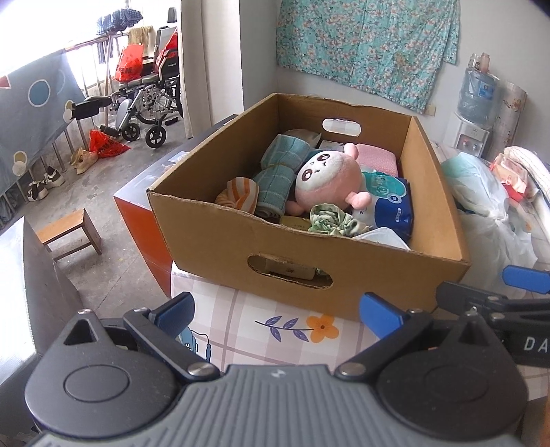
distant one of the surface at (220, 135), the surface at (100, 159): the surface at (100, 159)
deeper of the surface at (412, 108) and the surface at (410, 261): the surface at (412, 108)
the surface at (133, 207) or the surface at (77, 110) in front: the surface at (133, 207)
